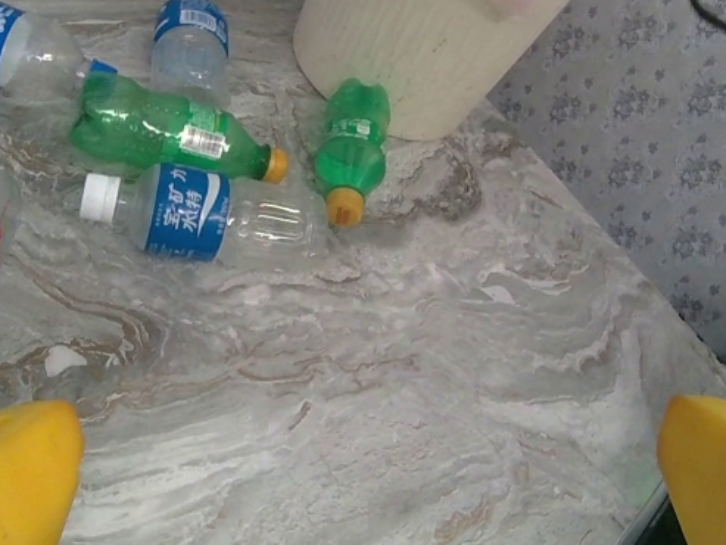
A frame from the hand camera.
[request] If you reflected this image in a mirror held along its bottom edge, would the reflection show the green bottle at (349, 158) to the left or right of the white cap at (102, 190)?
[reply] right
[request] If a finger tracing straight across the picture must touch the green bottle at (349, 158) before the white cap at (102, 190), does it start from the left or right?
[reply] right
